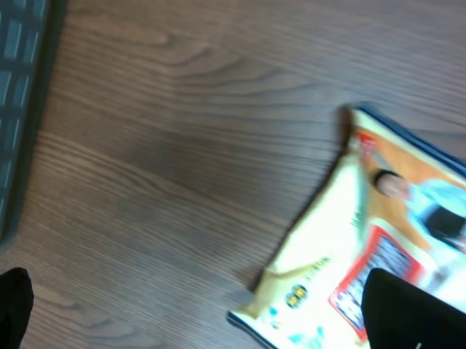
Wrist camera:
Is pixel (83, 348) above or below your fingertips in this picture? Below.
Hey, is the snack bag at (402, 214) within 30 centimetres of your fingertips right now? Yep.
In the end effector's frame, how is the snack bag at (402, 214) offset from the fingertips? Right 13.9 centimetres, down 4.2 centimetres, forward 10.3 centimetres.
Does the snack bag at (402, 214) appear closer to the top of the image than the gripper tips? Yep.
